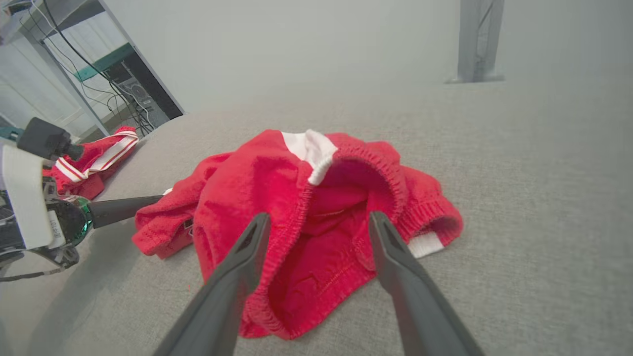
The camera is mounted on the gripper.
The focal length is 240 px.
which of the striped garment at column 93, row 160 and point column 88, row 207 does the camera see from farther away The striped garment at column 93, row 160
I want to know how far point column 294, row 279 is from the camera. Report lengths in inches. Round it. Roughly 6 inches
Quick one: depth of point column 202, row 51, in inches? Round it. Roughly 29 inches
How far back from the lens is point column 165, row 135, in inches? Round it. Roughly 20 inches
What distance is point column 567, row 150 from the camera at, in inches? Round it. Roughly 7 inches
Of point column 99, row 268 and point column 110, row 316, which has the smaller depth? Point column 110, row 316
